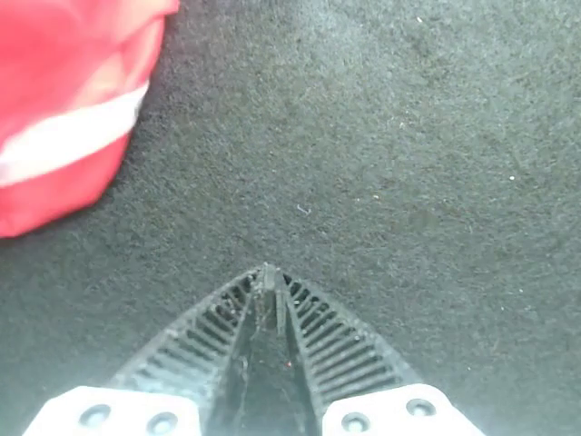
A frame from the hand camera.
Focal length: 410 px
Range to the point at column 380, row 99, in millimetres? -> Close to 150 millimetres.
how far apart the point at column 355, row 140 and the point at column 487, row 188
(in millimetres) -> Straight line: 50 millimetres.
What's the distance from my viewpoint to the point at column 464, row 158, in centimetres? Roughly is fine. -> 15 centimetres or so.
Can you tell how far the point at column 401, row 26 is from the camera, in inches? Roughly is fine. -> Maybe 6 inches.
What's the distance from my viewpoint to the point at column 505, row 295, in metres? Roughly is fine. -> It's roughly 0.15 metres from the lens.
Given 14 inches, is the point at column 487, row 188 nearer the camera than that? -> yes
